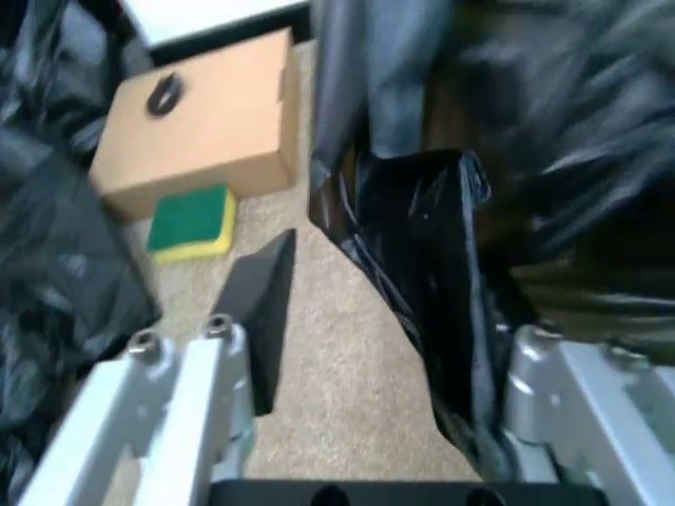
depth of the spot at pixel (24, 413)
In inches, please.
13.1 in.

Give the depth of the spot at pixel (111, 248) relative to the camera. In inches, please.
16.8 in.

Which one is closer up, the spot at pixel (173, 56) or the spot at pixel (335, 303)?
The spot at pixel (335, 303).

